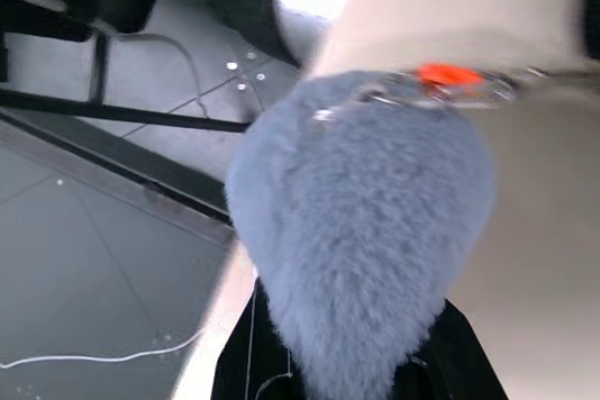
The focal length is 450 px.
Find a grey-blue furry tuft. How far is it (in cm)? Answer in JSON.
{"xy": [360, 209], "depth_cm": 6.2}
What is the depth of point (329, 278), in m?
0.062
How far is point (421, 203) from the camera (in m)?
0.063
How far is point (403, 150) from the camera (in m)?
0.065
